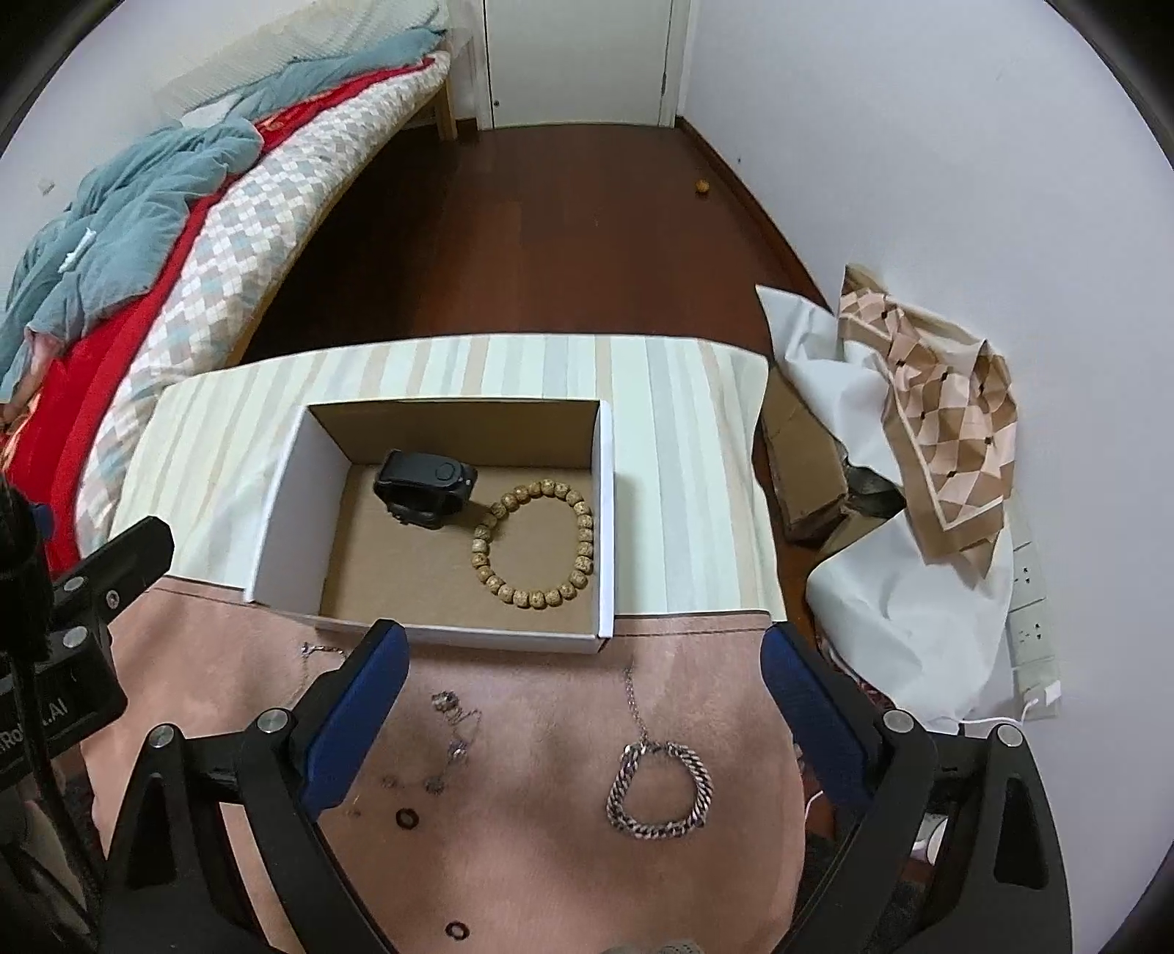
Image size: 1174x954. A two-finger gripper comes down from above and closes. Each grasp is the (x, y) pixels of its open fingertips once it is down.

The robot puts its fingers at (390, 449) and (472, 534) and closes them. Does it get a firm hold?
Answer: No

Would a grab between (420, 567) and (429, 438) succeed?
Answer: No

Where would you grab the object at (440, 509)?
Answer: [[367, 484], [492, 503]]

